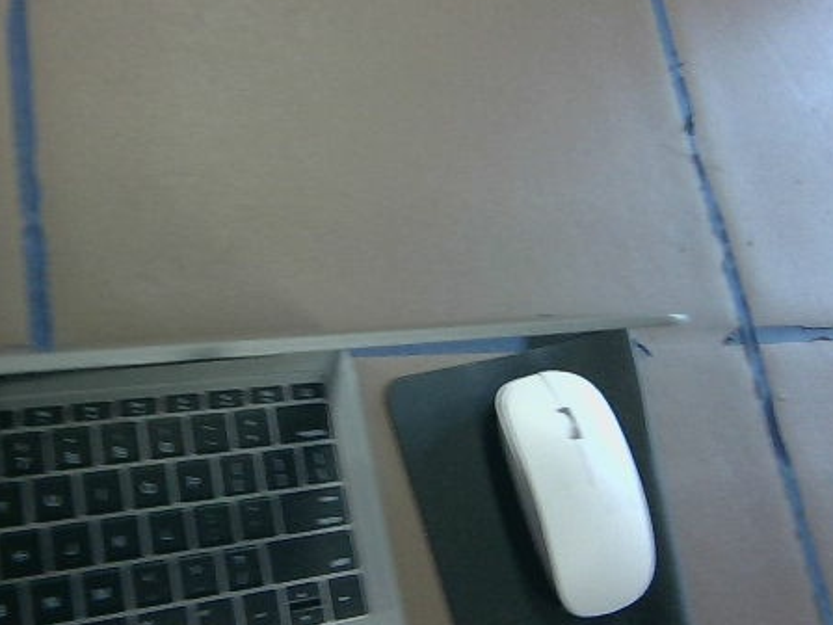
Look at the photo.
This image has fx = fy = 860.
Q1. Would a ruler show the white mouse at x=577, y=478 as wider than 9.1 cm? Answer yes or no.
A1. No

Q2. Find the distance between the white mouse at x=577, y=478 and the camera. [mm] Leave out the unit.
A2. 395

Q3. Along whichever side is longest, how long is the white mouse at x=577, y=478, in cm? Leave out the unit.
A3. 11.3

